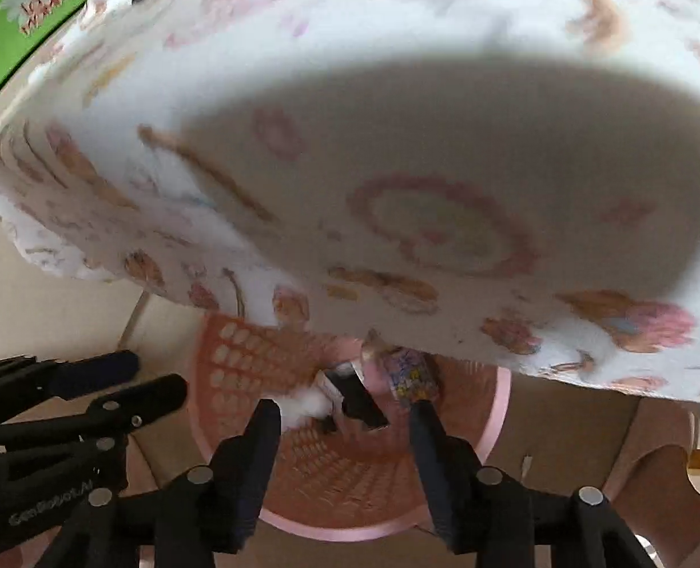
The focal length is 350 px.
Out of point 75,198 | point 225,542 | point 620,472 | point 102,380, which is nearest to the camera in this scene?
point 225,542

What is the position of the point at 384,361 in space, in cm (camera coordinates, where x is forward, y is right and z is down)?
(42.3, 4.3, 9.5)

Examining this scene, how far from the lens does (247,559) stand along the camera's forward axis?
0.369 meters

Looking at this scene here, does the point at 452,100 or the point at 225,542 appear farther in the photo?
the point at 225,542

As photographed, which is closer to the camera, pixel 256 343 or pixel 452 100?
pixel 452 100

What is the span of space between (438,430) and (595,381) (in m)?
0.063

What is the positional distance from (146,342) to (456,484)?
0.579m

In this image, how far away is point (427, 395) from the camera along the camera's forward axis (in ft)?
1.282

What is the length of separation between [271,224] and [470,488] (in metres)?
0.079

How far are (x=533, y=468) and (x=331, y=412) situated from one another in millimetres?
266

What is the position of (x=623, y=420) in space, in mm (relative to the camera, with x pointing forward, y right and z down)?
(328, 357, 165)

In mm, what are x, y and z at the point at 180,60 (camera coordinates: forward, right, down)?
(50, -31, -42)

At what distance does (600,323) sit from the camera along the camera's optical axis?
64 mm

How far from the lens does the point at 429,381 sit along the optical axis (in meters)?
0.396

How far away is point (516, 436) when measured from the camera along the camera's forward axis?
1.177 feet

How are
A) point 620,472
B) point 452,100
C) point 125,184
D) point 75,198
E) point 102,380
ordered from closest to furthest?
point 452,100, point 125,184, point 75,198, point 102,380, point 620,472

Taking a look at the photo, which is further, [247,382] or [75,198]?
[247,382]

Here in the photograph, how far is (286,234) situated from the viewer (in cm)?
8.2

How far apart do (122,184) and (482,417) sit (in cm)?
23.4

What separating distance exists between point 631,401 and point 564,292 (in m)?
0.451

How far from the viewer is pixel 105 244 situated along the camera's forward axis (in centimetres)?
17.8

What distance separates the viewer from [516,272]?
62mm

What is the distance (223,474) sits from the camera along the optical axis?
7.4 cm
